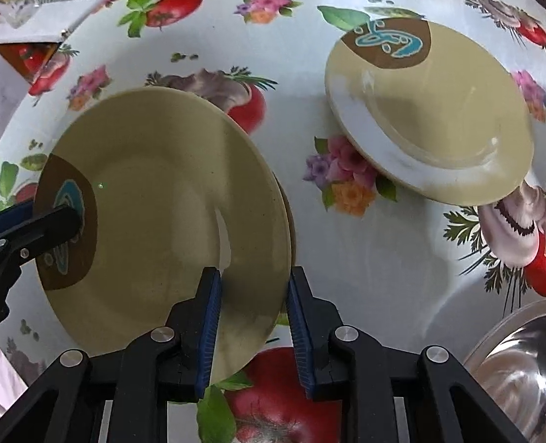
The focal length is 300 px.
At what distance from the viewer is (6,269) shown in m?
0.09

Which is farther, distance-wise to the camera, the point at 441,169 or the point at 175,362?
the point at 441,169

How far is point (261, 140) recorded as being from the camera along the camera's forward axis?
0.598 ft

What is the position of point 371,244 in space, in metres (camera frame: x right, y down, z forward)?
(0.052, 0.013, 0.155)

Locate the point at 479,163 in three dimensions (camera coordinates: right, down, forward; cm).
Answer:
(12.7, -3.2, 15.2)

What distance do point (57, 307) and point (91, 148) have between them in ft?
0.30

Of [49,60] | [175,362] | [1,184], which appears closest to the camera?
[175,362]

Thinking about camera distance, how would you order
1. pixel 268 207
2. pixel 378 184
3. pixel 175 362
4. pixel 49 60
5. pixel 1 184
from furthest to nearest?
pixel 49 60
pixel 1 184
pixel 378 184
pixel 268 207
pixel 175 362

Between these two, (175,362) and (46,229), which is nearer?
(175,362)

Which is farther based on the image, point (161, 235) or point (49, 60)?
point (49, 60)

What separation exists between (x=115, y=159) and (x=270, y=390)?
0.466ft

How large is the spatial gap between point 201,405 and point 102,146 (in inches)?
5.80

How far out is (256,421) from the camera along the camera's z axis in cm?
13.5

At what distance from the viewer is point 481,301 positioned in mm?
136

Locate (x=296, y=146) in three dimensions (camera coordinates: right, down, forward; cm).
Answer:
(1.5, -4.5, 17.8)

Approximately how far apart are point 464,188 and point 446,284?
0.171ft

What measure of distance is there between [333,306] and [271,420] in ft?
0.29

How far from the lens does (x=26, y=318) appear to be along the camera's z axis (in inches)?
6.61

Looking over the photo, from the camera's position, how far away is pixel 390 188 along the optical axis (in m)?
0.16

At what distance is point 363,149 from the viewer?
14.9 centimetres

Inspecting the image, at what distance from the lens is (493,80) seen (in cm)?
15.7

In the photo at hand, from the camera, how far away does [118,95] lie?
0.12 m

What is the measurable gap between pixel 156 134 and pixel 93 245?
0.07 meters
